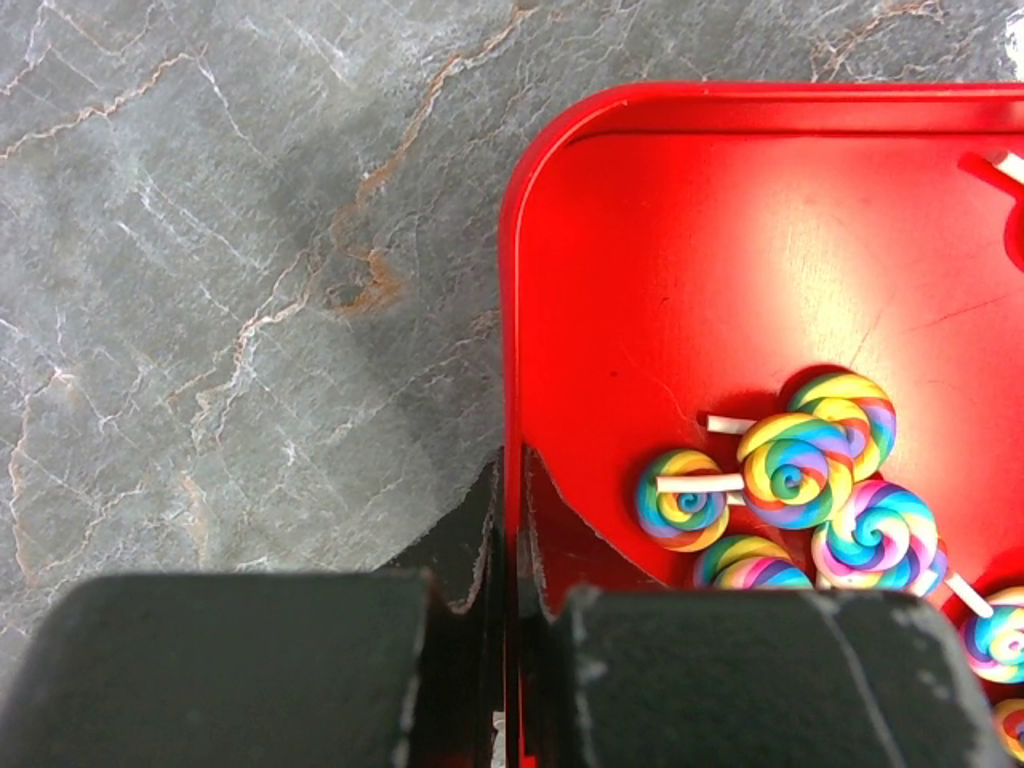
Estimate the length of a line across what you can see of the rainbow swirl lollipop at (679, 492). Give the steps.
Actual size ≈ 2.5 cm
Opposite edges: (671, 453), (691, 551)
Size in the image = √((691 − 671)² + (551 − 453)²) = 100 px
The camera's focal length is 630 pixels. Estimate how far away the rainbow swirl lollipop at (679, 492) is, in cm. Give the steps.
Depth = focal length × actual size / size in the image = 630 × 2.5 / 100 = 15.8 cm
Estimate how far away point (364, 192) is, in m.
0.140
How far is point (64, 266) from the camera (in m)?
0.146
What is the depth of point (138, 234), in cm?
14.4
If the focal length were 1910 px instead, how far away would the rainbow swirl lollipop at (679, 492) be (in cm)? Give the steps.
Depth = focal length × actual size / size in the image = 1910 × 2.5 / 100 = 47.8 cm
